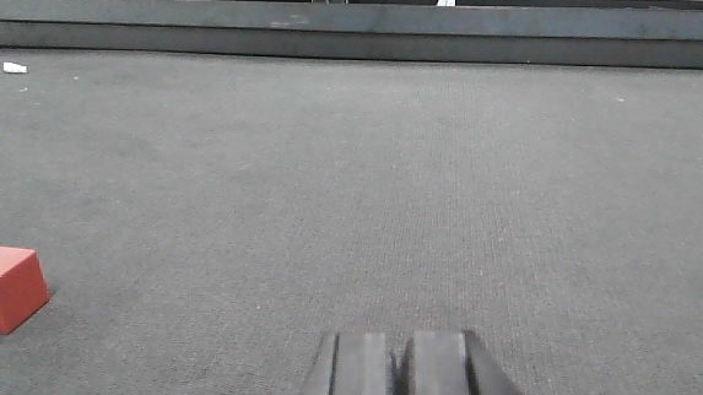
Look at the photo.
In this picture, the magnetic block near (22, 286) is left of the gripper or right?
Left, I think.
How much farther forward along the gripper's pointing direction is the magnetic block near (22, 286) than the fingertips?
8.1 inches along the approach axis.
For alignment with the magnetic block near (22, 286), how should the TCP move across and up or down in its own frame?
Move 8.1 inches to the left and 3.7 inches down.
